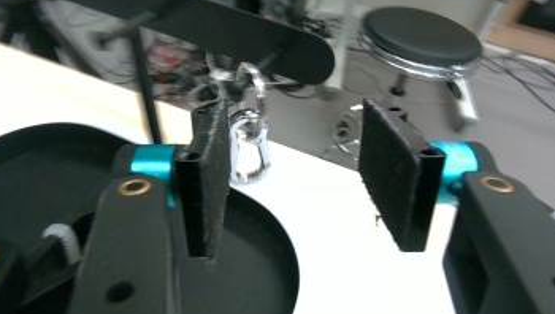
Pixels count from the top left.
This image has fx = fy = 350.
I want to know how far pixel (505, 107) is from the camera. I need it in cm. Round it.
Looks like 170 cm.
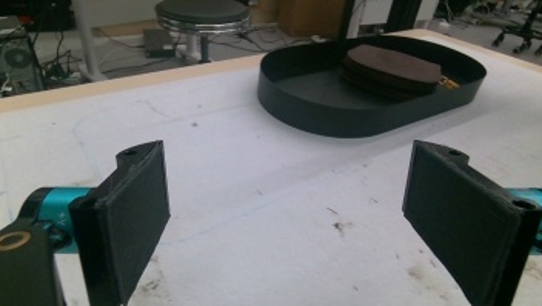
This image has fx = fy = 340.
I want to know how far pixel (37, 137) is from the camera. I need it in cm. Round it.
Looks like 26 cm.
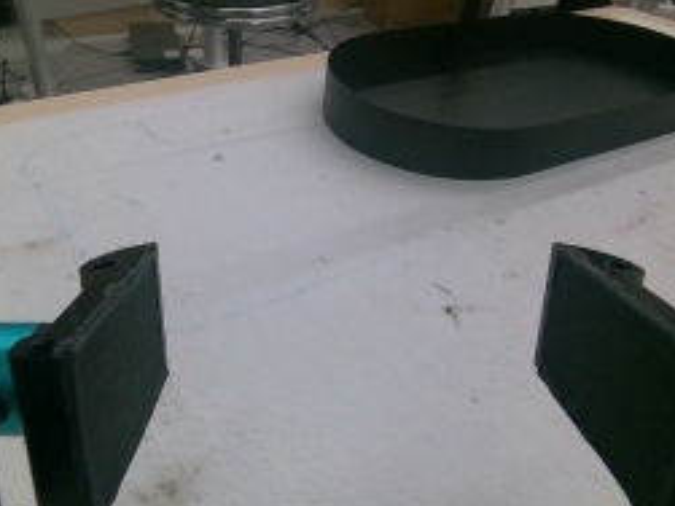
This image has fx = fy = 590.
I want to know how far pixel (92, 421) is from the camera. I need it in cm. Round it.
Looks like 7 cm.
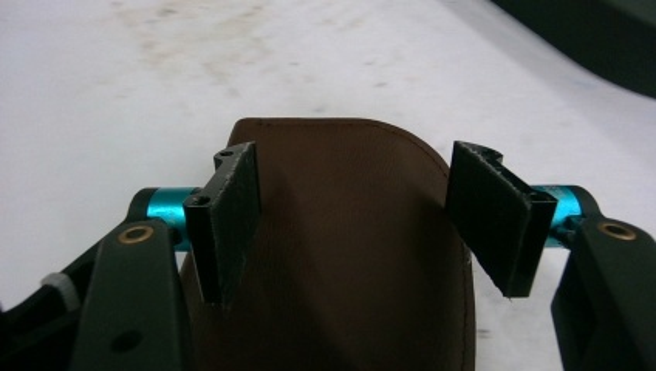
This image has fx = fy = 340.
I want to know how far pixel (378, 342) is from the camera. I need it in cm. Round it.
Looks like 9 cm.
